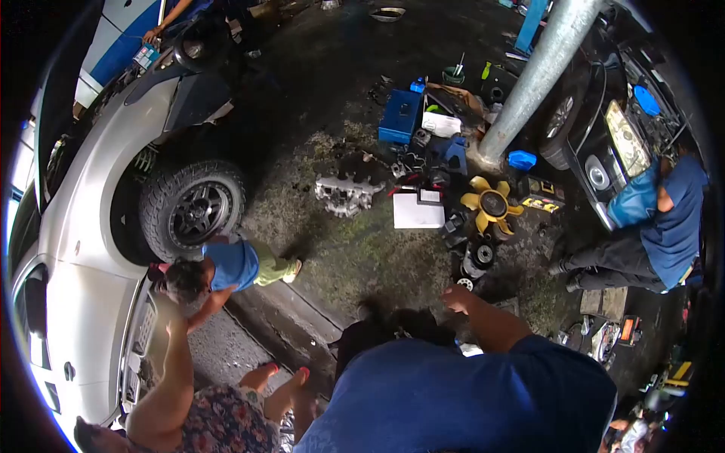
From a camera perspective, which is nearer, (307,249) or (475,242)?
(475,242)

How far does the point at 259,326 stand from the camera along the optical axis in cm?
145.5

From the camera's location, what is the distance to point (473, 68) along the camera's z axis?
59.41 inches

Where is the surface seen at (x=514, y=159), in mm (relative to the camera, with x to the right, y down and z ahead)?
(1131, -579, 1398)

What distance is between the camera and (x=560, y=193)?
1.220 metres

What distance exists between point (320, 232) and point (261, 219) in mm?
458

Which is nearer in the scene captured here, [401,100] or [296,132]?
[401,100]

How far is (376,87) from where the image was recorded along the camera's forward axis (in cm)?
172.1

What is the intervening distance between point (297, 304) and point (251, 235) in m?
0.584

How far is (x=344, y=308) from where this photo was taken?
137.4 centimetres

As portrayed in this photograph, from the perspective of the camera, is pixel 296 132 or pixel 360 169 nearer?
pixel 360 169

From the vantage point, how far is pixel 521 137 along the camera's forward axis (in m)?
1.471

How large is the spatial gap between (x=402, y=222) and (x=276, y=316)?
1056mm

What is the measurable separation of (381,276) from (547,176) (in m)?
1.413

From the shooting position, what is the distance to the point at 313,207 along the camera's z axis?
150.3 centimetres

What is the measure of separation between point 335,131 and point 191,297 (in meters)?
1.503

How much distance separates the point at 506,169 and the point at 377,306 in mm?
1388

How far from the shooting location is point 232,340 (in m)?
1.399

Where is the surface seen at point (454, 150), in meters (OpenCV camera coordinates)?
(0.564, -0.536, 1.284)

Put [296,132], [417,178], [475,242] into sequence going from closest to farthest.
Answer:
[475,242] → [417,178] → [296,132]

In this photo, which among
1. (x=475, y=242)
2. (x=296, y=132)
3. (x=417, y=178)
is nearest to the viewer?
(x=475, y=242)

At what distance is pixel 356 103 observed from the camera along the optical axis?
1673mm

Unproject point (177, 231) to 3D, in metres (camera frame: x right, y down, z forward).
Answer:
(-1.061, -0.031, 1.018)
